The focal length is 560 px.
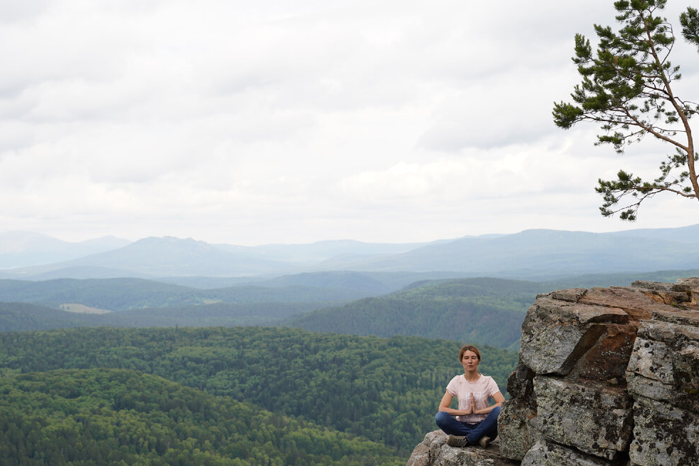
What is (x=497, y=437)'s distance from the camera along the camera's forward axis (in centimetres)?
1677

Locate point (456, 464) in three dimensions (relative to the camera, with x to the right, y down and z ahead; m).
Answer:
(3.24, 6.93, 16.63)

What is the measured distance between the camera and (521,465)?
14.2m

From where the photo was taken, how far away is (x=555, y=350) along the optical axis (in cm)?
1457

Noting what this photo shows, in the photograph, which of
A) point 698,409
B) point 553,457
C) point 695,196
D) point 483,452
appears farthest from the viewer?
point 695,196

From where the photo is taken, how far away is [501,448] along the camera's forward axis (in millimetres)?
15796

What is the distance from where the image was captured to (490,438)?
678 inches

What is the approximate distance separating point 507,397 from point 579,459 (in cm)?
355

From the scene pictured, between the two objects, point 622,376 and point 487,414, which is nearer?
point 622,376

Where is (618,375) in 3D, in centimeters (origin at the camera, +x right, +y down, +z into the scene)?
(661, 351, 1371)

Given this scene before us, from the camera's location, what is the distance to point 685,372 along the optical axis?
38.5 ft

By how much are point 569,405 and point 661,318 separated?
2.98 m

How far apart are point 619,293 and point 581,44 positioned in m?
12.7

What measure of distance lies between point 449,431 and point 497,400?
6.27 feet

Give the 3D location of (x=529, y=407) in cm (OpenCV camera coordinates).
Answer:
(503, 485, 1551)

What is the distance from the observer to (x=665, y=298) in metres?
17.2

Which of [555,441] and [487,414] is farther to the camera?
[487,414]

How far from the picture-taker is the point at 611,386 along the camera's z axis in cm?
1357

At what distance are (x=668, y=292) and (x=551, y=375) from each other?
5.97 m

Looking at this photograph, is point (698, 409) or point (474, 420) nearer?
point (698, 409)

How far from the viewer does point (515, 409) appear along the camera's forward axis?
621 inches

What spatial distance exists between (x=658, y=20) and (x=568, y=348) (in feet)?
55.1

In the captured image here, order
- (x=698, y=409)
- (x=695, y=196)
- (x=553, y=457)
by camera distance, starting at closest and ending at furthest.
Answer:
1. (x=698, y=409)
2. (x=553, y=457)
3. (x=695, y=196)
